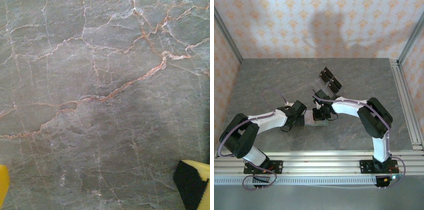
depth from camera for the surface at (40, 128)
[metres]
0.098 m or so.
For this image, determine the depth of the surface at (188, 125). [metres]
0.096 m.
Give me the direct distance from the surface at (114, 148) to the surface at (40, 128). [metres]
Roughly 0.044 m.
